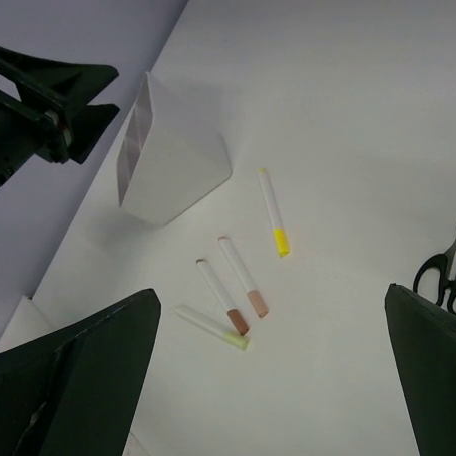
To line up with the scissors at (453, 265), the gripper must shift right.
Only counting the approach direction, the scissors at (453, 265) is forward of the fingertip plane by 11.8 cm.
